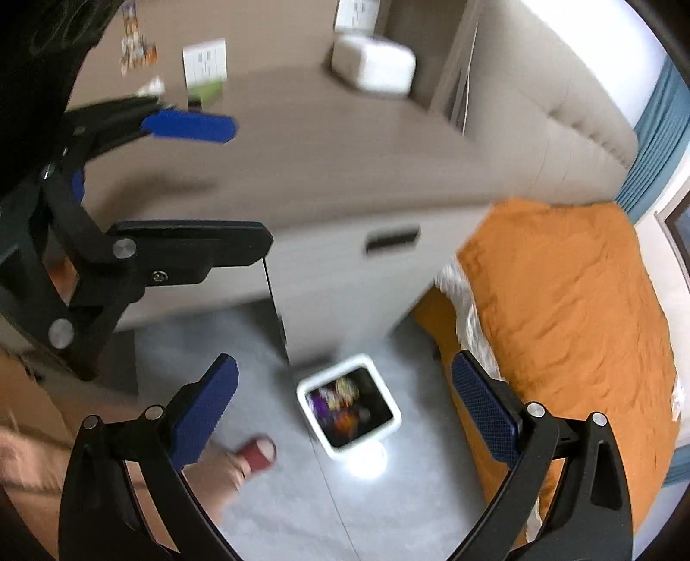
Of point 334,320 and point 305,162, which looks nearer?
point 305,162

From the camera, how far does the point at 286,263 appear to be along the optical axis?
0.289 metres

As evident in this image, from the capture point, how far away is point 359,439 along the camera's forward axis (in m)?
0.581

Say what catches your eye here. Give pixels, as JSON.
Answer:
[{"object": "grey floor", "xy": [268, 509]}]

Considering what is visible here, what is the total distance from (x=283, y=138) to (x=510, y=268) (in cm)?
59.3

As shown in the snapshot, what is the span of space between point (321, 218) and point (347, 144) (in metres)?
0.110

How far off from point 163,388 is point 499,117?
1.327 meters

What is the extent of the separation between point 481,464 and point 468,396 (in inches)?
34.88

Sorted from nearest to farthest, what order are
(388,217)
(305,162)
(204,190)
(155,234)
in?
(155,234), (204,190), (305,162), (388,217)

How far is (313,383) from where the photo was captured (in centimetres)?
61.2

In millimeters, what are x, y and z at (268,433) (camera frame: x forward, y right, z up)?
(769, -254, -506)

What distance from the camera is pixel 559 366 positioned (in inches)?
18.49

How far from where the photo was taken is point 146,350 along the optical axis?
2.708ft

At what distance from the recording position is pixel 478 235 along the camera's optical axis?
0.609 m

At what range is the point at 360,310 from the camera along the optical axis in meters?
0.550

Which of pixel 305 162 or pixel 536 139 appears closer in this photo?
pixel 305 162

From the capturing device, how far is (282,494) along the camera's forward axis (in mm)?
664

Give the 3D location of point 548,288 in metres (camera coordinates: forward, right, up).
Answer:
(0.562, 0.554, -0.014)
